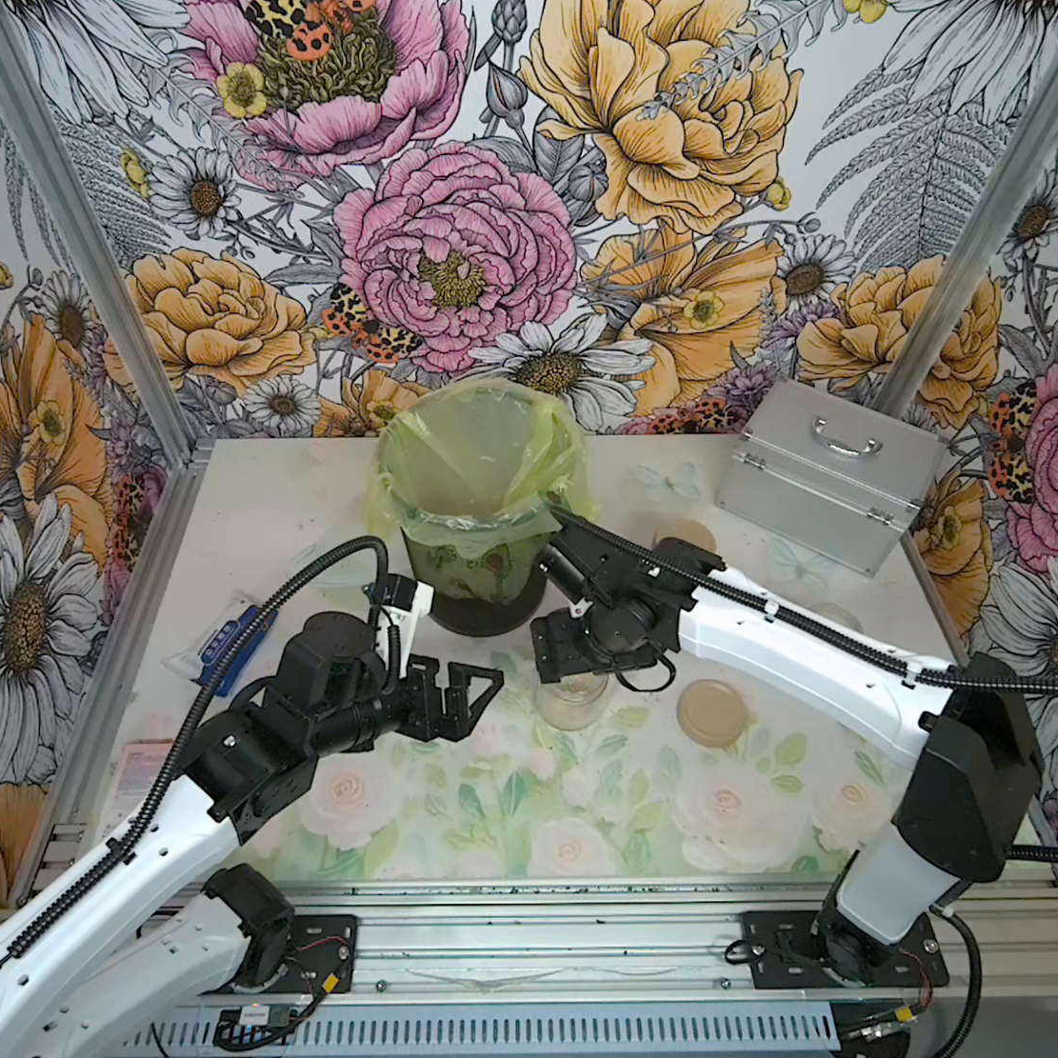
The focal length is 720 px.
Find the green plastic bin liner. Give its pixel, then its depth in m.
(481, 469), 0.941 m
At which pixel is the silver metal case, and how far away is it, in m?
(841, 478), 0.984 m
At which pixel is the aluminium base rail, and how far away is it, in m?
(617, 968), 0.747 m
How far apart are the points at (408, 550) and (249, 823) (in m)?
0.450
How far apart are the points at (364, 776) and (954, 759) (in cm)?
64.4
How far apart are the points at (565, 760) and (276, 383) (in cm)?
74.1
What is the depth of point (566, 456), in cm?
84.8
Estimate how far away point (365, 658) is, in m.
0.570
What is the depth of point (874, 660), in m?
0.485
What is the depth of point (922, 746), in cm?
43.8
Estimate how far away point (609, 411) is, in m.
1.241
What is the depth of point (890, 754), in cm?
47.8
